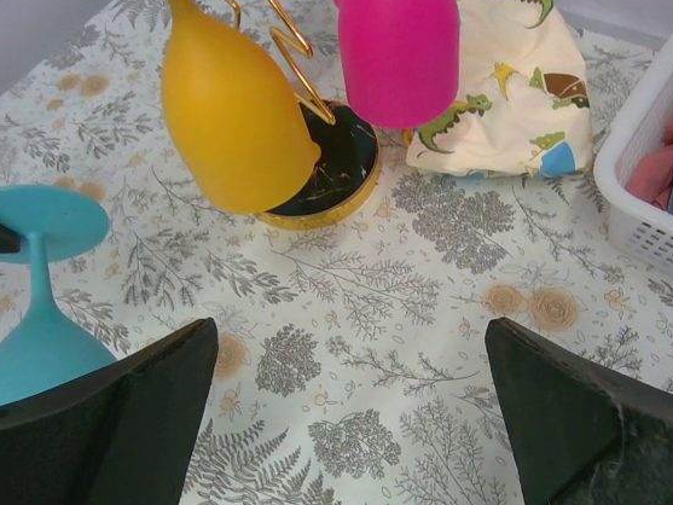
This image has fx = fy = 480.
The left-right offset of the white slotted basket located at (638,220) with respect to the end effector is 21 centimetres right.
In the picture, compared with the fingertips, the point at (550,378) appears lower.
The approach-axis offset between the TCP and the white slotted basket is 17 centimetres.
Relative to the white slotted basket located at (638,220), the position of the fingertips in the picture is lower.
